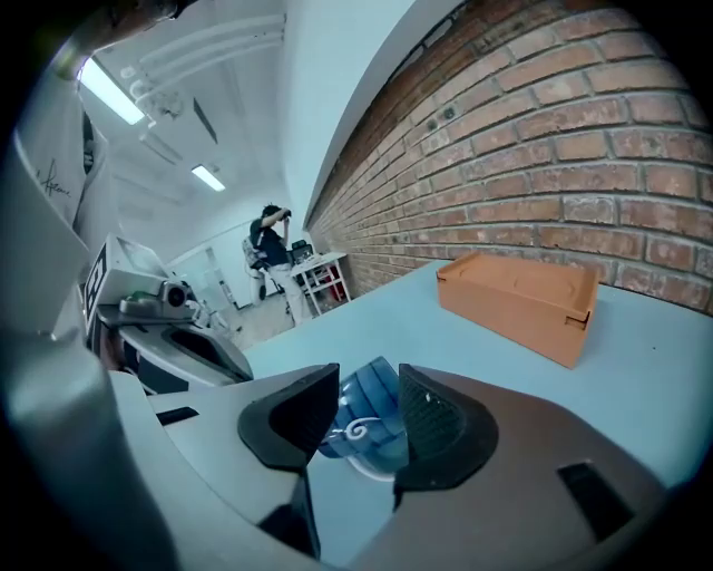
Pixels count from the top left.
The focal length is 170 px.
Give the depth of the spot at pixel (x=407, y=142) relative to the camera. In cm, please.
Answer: 46.7 cm from the camera.
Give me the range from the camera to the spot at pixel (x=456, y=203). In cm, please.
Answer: That's 43.3 cm.
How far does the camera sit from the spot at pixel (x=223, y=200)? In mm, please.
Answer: I'd estimate 2899 mm.
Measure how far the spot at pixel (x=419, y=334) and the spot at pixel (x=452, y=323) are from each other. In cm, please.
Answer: About 6.1 cm apart.
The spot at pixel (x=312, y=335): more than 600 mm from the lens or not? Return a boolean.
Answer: false
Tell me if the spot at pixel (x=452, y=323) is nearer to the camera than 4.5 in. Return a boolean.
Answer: false
